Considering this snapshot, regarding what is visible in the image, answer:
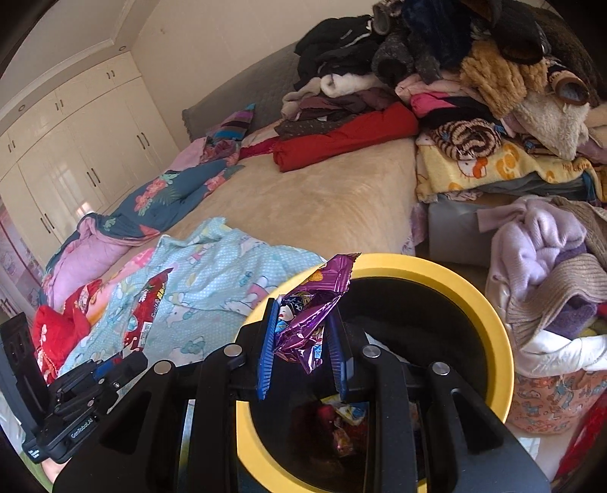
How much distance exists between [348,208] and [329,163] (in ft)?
0.894

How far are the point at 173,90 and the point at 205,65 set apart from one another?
2.298 ft

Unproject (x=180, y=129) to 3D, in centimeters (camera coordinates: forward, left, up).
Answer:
(237.8, 154.0, 151.1)

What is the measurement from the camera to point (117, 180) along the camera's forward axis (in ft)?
6.756

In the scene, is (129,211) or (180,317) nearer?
(180,317)

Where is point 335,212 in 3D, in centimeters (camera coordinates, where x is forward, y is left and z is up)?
(45.8, -6.8, 7.3)

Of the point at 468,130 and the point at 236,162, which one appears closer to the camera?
the point at 468,130

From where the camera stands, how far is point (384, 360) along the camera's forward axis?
7.3 cm

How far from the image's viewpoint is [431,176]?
0.599m

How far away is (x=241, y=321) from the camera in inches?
12.33

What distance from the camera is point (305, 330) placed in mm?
112

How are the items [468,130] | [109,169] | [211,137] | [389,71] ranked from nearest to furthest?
[468,130] → [389,71] → [211,137] → [109,169]

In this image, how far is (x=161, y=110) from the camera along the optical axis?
88.99 inches

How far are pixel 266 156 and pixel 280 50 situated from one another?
2.935 ft

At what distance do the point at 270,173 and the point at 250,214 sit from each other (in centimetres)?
31.1

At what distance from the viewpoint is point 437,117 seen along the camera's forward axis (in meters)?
0.532

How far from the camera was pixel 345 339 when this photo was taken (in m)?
0.089
